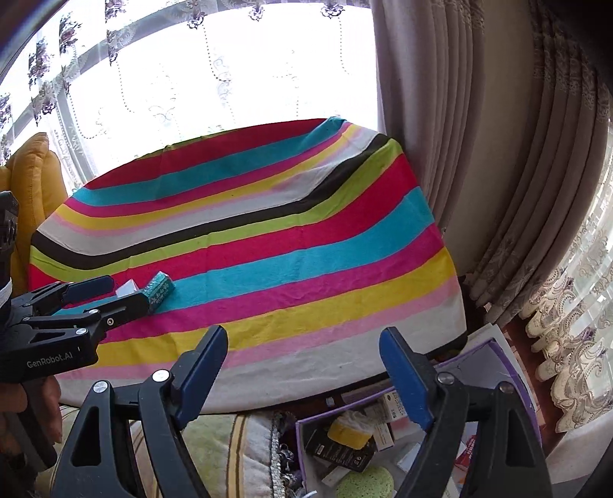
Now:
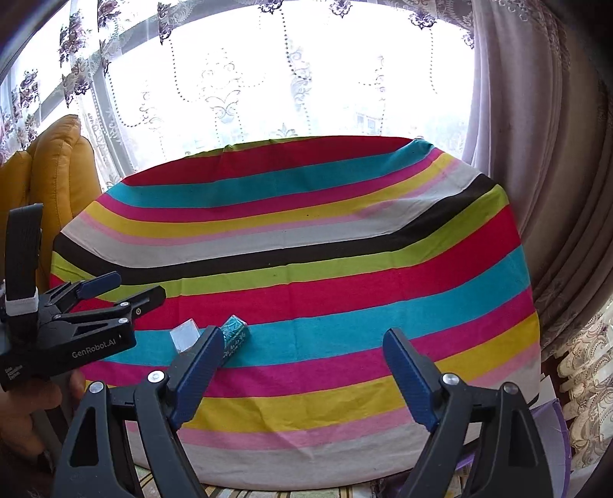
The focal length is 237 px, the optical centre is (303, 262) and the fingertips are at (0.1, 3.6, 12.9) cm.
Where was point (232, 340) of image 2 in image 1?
[158, 289]
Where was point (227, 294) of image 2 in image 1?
[161, 261]
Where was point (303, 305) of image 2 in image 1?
[215, 261]
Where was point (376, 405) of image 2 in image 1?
[267, 334]
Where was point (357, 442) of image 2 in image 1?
[250, 367]
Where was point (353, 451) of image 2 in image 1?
[247, 375]
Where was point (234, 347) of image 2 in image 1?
[160, 295]
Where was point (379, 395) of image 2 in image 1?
[270, 325]
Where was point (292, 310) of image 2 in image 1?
[207, 266]
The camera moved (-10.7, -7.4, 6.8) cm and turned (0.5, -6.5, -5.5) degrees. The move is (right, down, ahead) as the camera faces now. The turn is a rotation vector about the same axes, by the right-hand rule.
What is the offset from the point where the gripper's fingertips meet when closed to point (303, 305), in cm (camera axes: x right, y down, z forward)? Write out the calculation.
Match in image 1: (215, 261)
Lens distortion: too large to triangulate
Depth by eye: about 34.3 cm
Right of the camera = (x - centre x) * depth / focal length = (303 - 303) * 34.3 / 237 = 0.0 cm
Down from the camera = (y - centre y) * depth / focal length = (305 - 262) * 34.3 / 237 = 6.2 cm
Offset = (right, down, depth) - fingertips = (0.0, 6.2, 34.3) - (0.1, 3.6, 12.9) = (-0.1, 2.6, 21.4) cm
Between the fingers? no
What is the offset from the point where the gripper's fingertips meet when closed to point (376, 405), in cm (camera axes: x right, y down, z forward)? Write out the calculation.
Match in image 1: (267, 334)
Lens distortion: too large to triangulate
Depth by eye: about 23.1 cm
Right of the camera: about 8.6 cm
Down from the camera: about 16.8 cm
Offset = (right, down, depth) - fingertips = (8.6, 16.8, 23.1) - (0.1, 3.6, 12.9) = (8.5, 13.2, 10.2) cm
Between the fingers? no
